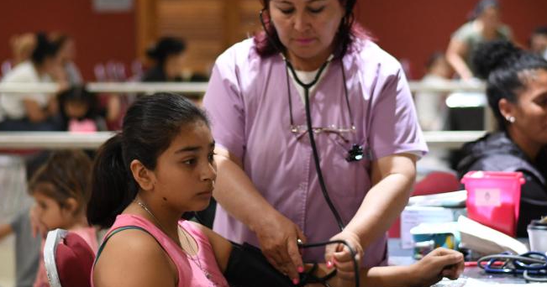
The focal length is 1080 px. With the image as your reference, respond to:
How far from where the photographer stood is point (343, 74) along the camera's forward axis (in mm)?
2293

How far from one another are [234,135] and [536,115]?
90 centimetres

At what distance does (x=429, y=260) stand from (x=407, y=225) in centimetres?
44

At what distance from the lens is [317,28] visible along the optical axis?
2199mm

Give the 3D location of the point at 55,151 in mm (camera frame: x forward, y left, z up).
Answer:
(3173, 640, -23)

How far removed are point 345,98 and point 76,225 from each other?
1.05 metres

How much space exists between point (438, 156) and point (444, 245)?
4.17 m

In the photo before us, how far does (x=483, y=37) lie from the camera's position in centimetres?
839

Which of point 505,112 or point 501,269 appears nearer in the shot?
point 501,269

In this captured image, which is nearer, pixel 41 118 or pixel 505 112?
pixel 505 112

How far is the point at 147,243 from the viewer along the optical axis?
1.80 metres

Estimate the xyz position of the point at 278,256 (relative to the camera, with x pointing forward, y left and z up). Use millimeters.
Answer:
(2138, -10, -224)

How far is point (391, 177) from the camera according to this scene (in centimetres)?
223

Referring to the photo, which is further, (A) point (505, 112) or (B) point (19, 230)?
(B) point (19, 230)

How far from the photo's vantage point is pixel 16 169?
7.65 metres

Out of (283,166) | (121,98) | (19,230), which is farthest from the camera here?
(121,98)

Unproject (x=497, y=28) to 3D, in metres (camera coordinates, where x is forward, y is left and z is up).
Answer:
(8.36, -1.74, 0.90)

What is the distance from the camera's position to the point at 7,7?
12721 mm

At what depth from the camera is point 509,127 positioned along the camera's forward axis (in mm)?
2847

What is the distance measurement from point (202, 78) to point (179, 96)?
179 inches

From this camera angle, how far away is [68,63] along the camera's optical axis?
9.44m

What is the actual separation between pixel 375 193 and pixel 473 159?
0.76 meters

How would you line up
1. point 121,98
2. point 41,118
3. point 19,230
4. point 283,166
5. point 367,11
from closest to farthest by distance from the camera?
1. point 283,166
2. point 19,230
3. point 41,118
4. point 121,98
5. point 367,11
